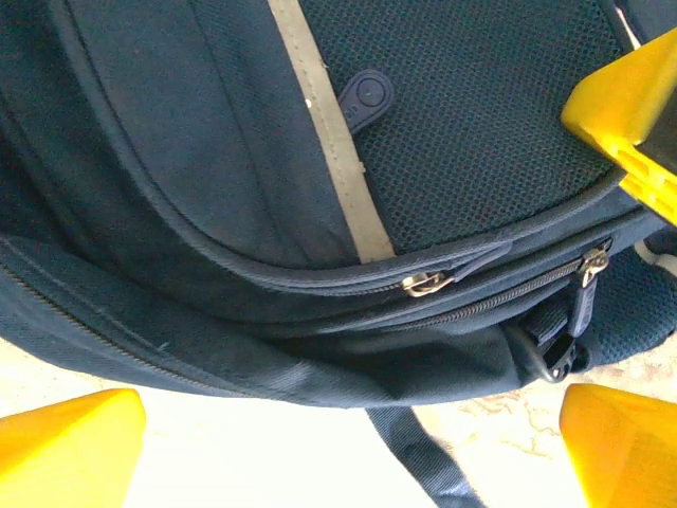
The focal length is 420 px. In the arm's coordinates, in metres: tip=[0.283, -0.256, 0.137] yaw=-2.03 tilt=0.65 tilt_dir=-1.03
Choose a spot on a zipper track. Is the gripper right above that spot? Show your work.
Zipper track: pixel (83, 327)
Spot straight below the gripper: (292, 371)
Error right in the image ≈ -0.062 m
Error up in the image ≈ 0.017 m
Image right, in the arm's axes = (cos(yaw), sin(yaw)) = (cos(-2.03), sin(-2.03)) = (-0.443, -0.896)
Image up, in the arm's axes = (-sin(yaw), cos(yaw)) = (0.896, -0.443)
Move = error right × image right + error up × image up = -0.062 × (-0.443, -0.896) + 0.017 × (0.896, -0.443) = (0.043, 0.048) m
Goal = tip + move = (0.283, -0.256) + (0.043, 0.048) = (0.326, -0.208) m
Distance to move = √(0.043² + 0.048²) = 0.064 m
Lined up (within 0.02 m)? 0.064 ≥ 0.02, so no
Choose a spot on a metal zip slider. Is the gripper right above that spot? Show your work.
Metal zip slider: pixel (596, 261)
Spot straight below the gripper: (292, 371)
Error right in the image ≈ 0.111 m
Error up in the image ≈ 0.038 m
Image right, in the arm's axes = (cos(yaw), sin(yaw)) = (cos(-2.03), sin(-2.03)) = (-0.443, -0.896)
Image up, in the arm's axes = (-sin(yaw), cos(yaw)) = (0.896, -0.443)
Move = error right × image right + error up × image up = 0.111 × (-0.443, -0.896) + 0.038 × (0.896, -0.443) = (-0.015, -0.116) m
Goal = tip + move = (0.283, -0.256) + (-0.015, -0.116) = (0.268, -0.372) m
Distance to move = √((-0.015)² + (-0.116)²) = 0.117 m
Lined up (within 0.02 m)? 0.117 ≥ 0.02, so no
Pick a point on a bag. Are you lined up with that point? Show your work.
Bag: pixel (226, 230)
Spot straight below the gripper: (292, 371)
Error right in the image ≈ -0.023 m
Error up in the image ≈ 0.046 m
Image right, in the arm's axes = (cos(yaw), sin(yaw)) = (cos(-2.03), sin(-2.03)) = (-0.443, -0.896)
Image up, in the arm's axes = (-sin(yaw), cos(yaw)) = (0.896, -0.443)
Move = error right × image right + error up × image up = -0.023 × (-0.443, -0.896) + 0.046 × (0.896, -0.443) = (0.051, 0.000) m
Goal = tip + move = (0.283, -0.256) + (0.051, 0.000) = (0.334, -0.256) m
Distance to move = √(0.051² + 0.000²) = 0.051 m
Lined up (within 0.02 m)? 0.051 ≥ 0.02, so no
